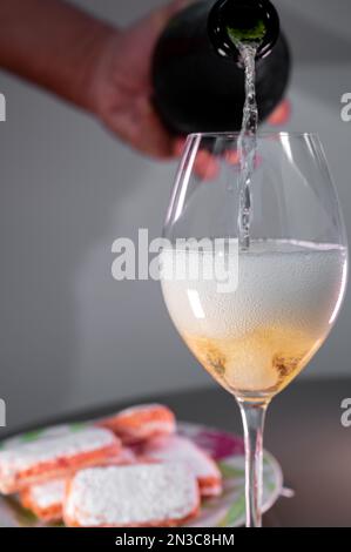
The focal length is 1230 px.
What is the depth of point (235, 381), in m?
0.549
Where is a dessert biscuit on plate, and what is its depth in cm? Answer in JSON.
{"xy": [132, 497], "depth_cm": 63.8}
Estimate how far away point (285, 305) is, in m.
0.528
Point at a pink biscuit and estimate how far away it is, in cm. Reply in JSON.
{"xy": [56, 491], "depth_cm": 66.4}
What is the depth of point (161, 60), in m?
0.739
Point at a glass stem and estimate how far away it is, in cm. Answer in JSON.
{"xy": [254, 458], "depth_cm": 54.9}
